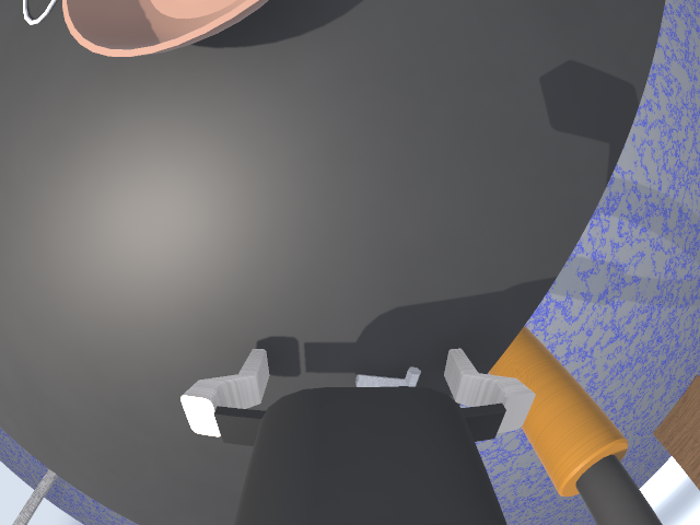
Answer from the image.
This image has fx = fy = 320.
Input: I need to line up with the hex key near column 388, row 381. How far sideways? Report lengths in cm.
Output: My estimate is 1.7cm right.
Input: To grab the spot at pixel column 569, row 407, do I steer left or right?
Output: Hmm, right.
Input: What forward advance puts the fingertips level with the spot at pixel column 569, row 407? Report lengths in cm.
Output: Around 5.3cm to go.
